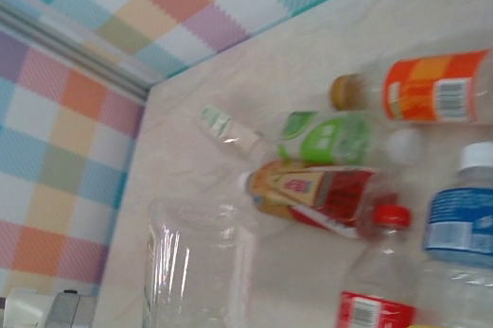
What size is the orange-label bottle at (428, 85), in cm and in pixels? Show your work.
Real size ≈ 7.2 cm
Edge pixels: (384, 85), (474, 85)
Size in the image = 474 - 384 = 90 px
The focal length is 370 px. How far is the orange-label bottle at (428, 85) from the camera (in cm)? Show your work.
Distance = focal length * real size / size in the image = 370 * 7.2 / 90 = 29.6 cm
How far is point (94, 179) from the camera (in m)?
0.817
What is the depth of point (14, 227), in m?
0.706
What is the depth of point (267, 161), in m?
0.436
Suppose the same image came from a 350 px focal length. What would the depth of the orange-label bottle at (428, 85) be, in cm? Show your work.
Distance = focal length * real size / size in the image = 350 * 7.2 / 90 = 28.0 cm
